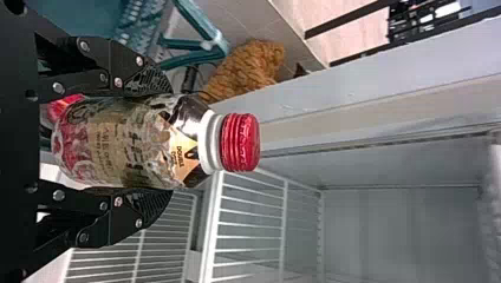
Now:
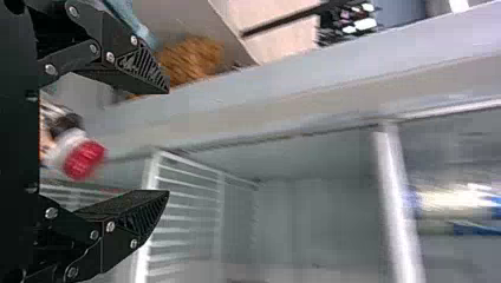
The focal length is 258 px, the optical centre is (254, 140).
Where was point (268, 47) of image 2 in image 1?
[333, 46]
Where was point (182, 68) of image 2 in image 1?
[245, 72]
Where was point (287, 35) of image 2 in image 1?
[354, 31]
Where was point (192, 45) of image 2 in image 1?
[254, 48]
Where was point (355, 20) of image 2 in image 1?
[436, 8]
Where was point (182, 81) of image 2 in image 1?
[245, 85]
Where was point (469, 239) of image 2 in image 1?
out of view
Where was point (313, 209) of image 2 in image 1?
[387, 223]
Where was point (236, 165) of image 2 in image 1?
[302, 172]
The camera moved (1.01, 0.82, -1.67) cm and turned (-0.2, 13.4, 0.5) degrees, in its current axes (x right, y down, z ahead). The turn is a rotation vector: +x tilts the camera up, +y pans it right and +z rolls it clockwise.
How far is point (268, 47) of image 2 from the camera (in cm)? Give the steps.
Match in image 1: (333, 46)
Lens distortion: small
With the camera's turn undone = (333, 46) rotated by (0.2, -13.4, -0.5) degrees = (270, 49)
Shift in x = 270 - 268 = 2 px, too small to triangulate
Depth: about 153.7 cm
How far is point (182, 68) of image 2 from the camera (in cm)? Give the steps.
Match in image 1: (245, 72)
Lens distortion: small
With the camera's turn undone = (245, 72) rotated by (0.2, -13.4, -0.5) degrees = (182, 69)
Shift in y = 69 - 68 = 1 px, too small to triangulate
Depth: about 107.0 cm
